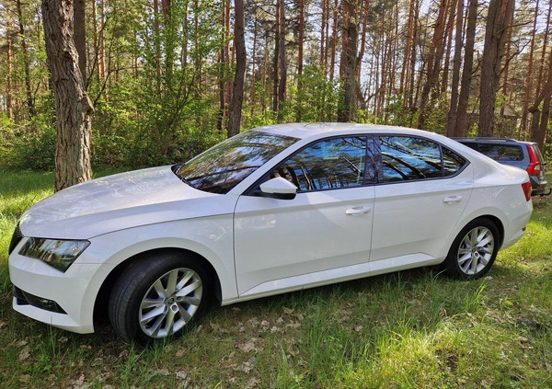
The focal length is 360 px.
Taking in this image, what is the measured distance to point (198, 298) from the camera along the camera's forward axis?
2.82m

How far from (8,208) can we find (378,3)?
2204 cm

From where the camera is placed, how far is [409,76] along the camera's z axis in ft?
91.1

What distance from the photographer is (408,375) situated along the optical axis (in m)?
2.48

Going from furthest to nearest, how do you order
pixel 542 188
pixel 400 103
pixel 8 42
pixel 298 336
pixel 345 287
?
pixel 8 42, pixel 400 103, pixel 542 188, pixel 345 287, pixel 298 336

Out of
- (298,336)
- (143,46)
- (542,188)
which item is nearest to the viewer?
(298,336)

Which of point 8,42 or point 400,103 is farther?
point 8,42

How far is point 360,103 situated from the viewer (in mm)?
20609

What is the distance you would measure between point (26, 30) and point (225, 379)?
2319cm

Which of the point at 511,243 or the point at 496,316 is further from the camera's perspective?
the point at 511,243

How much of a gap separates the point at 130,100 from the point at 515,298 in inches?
431

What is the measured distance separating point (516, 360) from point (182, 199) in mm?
2738

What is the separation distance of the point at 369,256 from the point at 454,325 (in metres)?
0.89

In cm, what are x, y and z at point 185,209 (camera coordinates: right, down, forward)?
(-66, 11, 266)

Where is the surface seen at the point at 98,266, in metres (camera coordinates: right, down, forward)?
(-1.16, 0.47, 2.38)

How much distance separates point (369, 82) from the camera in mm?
34875

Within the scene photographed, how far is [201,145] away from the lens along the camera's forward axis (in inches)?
488

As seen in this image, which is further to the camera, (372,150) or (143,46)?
(143,46)

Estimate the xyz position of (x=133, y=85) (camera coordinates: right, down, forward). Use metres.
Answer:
(-4.31, -3.32, 11.04)

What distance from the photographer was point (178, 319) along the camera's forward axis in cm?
280

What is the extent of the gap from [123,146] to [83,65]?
2.65 metres

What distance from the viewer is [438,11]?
17375 mm

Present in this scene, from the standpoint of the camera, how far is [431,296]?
11.9ft
